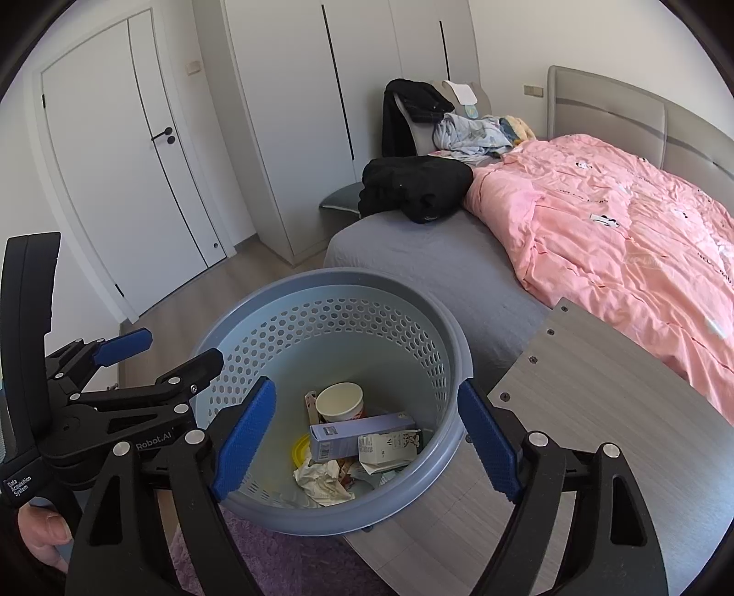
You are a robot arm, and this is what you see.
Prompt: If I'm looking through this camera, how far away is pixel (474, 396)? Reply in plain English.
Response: Approximately 10 cm.

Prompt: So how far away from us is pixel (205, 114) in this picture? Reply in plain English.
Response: The depth is 119 cm.

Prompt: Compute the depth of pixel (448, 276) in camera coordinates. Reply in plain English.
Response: The depth is 53 cm.

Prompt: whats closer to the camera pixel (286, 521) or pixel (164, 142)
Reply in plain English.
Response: Pixel (286, 521), it seems.

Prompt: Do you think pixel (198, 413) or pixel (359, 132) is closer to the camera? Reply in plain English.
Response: The closer one is pixel (198, 413).

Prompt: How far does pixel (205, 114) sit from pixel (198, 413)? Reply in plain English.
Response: Just about 178 cm.

